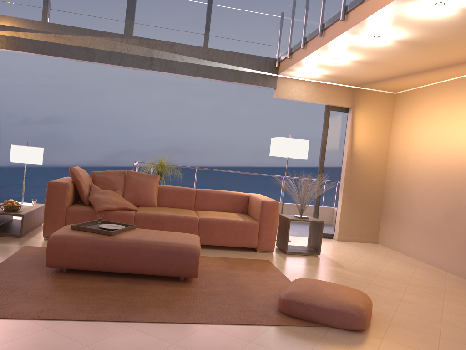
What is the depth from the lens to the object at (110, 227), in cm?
379.2
